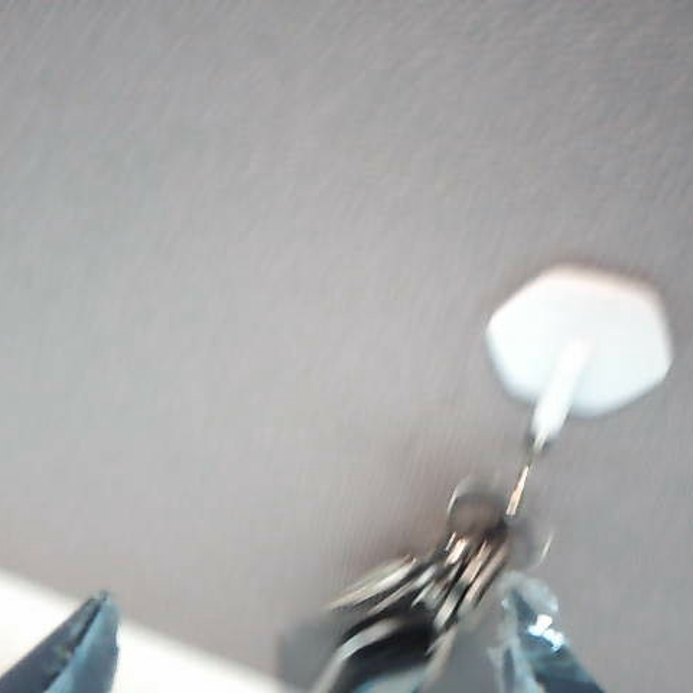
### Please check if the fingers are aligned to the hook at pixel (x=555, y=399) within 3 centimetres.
no

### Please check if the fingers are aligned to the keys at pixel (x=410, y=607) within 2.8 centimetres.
no

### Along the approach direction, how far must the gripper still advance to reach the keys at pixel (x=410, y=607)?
4.9 centimetres

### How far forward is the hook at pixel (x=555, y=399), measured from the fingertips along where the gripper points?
4.1 centimetres

